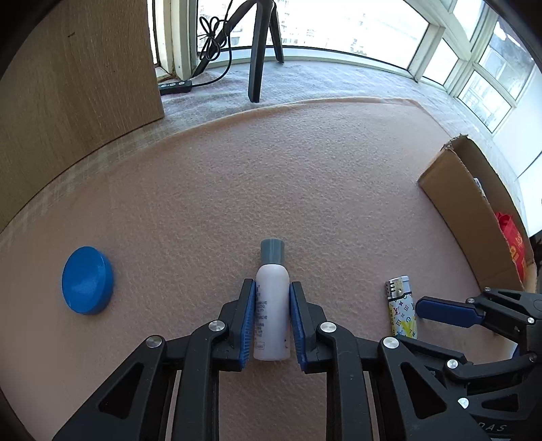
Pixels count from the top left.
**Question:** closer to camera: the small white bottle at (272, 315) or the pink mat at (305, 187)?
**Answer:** The small white bottle.

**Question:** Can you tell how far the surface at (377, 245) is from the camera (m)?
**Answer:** 0.155 metres.

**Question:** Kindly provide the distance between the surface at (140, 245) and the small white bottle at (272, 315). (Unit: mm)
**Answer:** 104 millimetres.

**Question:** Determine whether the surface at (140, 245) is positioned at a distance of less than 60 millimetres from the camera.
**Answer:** Nope.

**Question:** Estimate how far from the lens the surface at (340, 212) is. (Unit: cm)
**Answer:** 16.4 centimetres.

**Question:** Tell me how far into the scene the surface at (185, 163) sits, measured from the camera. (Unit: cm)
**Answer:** 16.6 centimetres.

